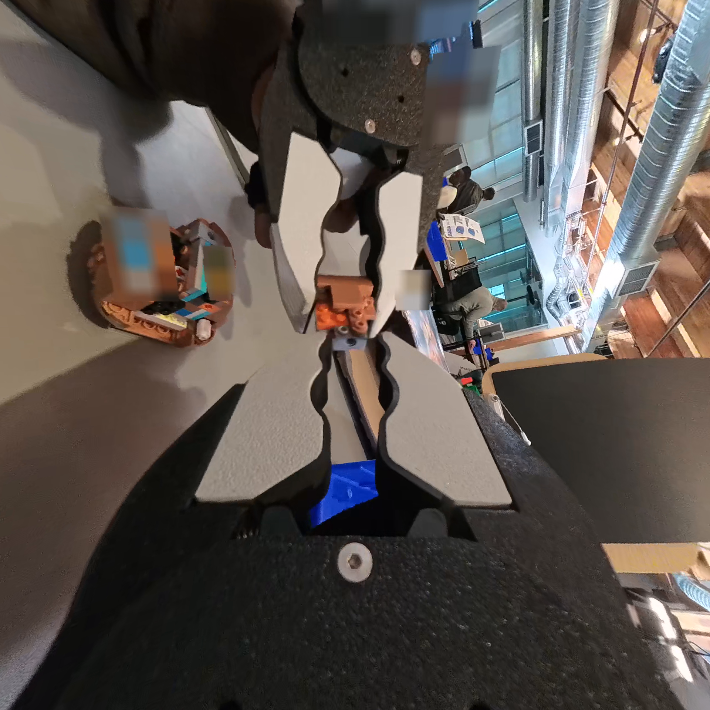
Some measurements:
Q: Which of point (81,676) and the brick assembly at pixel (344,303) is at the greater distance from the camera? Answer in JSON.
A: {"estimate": "brick assembly at pixel (344,303)"}
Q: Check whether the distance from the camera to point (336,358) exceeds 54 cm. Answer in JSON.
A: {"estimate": false}
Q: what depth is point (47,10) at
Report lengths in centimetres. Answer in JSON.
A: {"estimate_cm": 15.8}
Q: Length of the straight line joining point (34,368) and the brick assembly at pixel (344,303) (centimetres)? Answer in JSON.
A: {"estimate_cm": 14.1}
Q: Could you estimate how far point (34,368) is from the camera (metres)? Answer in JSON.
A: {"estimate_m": 0.132}
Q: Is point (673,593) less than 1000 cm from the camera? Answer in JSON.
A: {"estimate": true}
